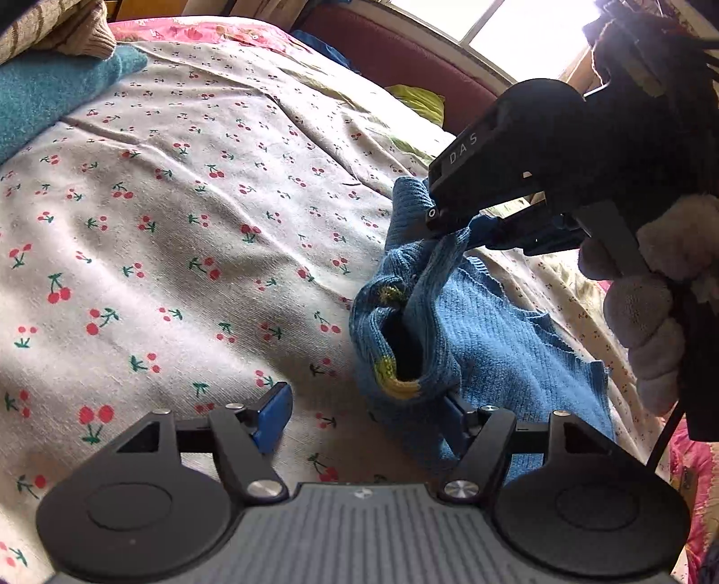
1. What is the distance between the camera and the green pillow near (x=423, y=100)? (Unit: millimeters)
1556
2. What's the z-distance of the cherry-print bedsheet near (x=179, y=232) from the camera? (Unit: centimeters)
17
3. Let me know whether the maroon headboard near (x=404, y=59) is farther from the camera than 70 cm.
Yes
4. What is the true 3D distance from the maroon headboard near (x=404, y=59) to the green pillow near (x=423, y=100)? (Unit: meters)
0.33
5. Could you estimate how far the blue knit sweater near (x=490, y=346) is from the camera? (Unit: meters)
0.22
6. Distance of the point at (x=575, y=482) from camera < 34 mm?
No
